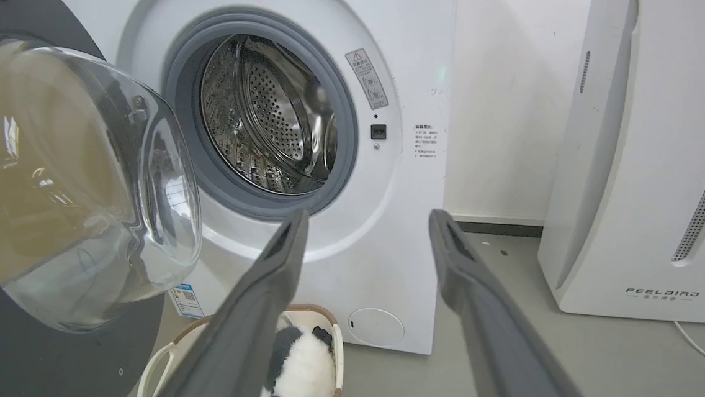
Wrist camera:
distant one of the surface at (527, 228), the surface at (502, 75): The surface at (527, 228).
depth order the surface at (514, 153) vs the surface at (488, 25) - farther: The surface at (514, 153).
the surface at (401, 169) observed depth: 43.8 centimeters.
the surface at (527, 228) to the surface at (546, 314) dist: 32.7 centimeters.
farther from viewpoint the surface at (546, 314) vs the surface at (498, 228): The surface at (498, 228).
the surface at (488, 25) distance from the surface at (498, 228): 59.5 centimeters.
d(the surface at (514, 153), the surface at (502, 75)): 21.9 centimeters.
